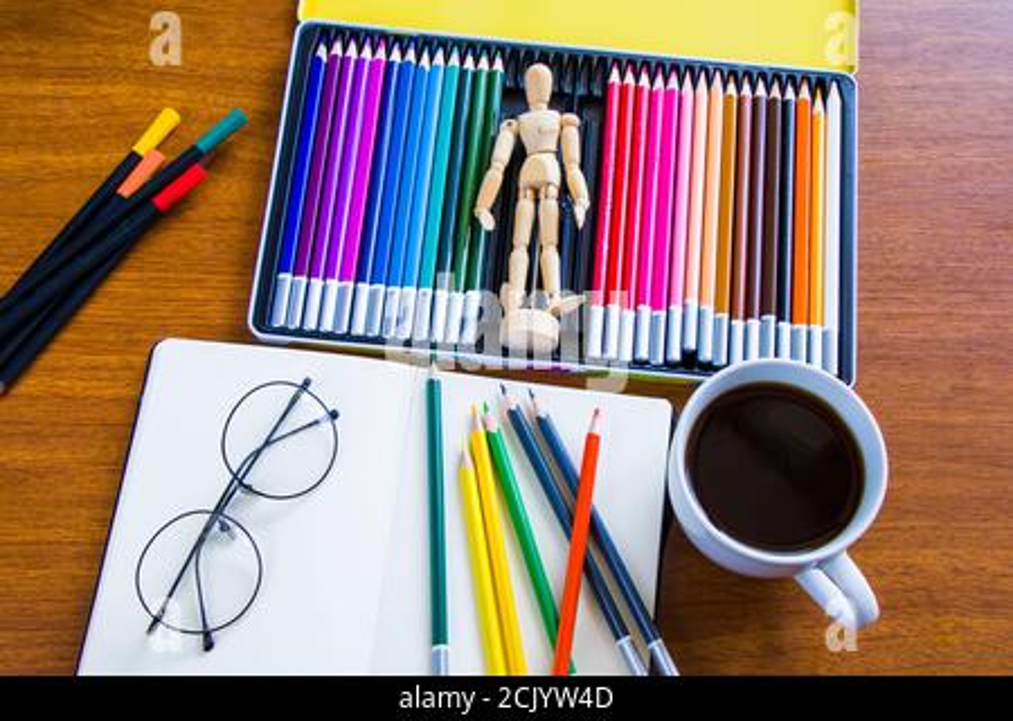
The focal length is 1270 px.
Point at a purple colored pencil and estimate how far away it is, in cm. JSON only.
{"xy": [361, 185], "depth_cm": 75.0}
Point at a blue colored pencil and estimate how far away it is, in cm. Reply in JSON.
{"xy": [390, 192], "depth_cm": 75.0}
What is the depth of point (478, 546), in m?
0.686
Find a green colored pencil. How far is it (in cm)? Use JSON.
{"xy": [437, 526], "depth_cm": 68.8}
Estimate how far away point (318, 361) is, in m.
0.726
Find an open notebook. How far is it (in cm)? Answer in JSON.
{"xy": [354, 517], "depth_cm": 69.7}
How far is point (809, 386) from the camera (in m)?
0.644
